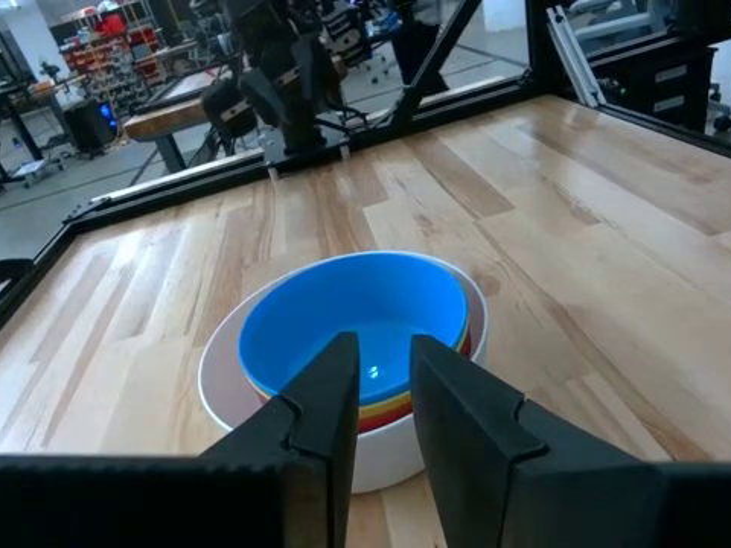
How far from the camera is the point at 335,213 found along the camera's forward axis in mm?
541

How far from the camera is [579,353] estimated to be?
28.8 centimetres

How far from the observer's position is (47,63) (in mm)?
3328

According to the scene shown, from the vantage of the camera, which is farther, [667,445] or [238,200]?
[238,200]

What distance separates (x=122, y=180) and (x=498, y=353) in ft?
10.86

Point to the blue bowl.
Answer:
(346, 323)

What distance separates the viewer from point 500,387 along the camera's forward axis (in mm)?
79

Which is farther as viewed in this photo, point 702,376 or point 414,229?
point 414,229

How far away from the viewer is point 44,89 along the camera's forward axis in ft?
10.90

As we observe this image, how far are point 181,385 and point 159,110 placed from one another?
0.86 meters

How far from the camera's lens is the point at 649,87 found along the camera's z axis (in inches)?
27.98

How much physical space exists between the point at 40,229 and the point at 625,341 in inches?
123.50

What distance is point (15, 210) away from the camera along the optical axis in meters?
3.16

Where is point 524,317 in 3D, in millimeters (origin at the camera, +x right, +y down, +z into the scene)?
(103, 28, 325)

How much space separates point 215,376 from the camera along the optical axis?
0.27m

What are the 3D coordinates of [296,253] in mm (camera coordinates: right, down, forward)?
(-68, -20, 480)

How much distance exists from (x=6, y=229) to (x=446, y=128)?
316.2cm
